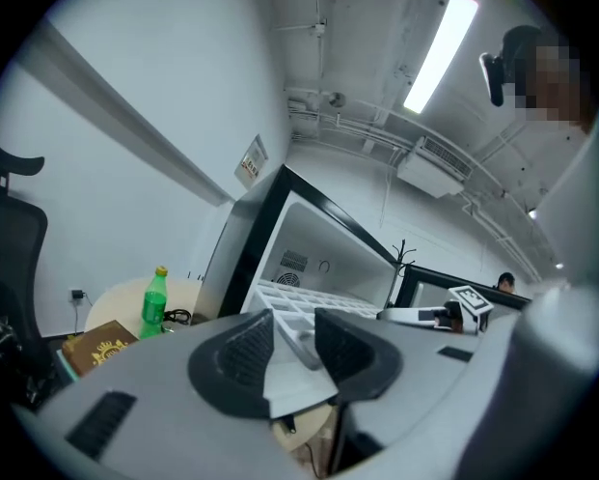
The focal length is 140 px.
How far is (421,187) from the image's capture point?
1872 millimetres

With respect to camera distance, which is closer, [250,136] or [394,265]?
[394,265]

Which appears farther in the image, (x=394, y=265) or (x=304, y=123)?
(x=304, y=123)

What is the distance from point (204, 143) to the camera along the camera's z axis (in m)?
0.819

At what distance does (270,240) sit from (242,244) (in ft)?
0.097

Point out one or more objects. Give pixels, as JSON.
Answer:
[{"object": "green plastic bottle", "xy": [154, 302]}]

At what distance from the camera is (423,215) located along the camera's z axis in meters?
1.961

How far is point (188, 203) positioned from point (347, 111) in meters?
2.228

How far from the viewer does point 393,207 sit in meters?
2.016

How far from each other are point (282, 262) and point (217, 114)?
1210 millimetres

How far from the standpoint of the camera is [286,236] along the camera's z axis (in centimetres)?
39.6

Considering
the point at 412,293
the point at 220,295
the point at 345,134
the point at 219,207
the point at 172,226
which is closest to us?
the point at 220,295

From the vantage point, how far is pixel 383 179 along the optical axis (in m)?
2.080

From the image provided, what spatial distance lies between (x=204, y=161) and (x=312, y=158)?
1.776 meters

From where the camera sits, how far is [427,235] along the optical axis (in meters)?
1.922

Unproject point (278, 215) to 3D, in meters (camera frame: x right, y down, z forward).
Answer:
(-0.023, -0.026, 0.153)

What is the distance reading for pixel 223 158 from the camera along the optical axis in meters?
1.073

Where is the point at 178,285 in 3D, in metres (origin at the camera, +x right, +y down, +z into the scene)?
(-0.659, 0.253, 0.641)
